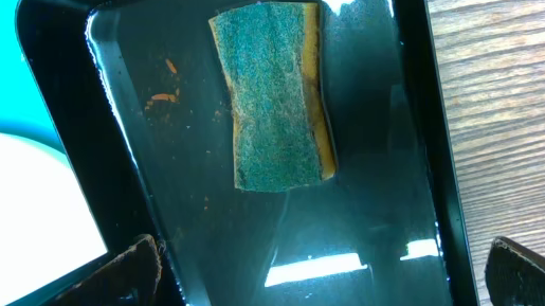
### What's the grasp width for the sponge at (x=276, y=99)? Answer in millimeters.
~47 mm

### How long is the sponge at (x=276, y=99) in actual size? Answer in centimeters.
~9.3 cm

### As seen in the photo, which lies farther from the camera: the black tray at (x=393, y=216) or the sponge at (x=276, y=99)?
the black tray

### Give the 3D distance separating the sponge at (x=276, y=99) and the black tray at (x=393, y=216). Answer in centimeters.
~10.3 cm

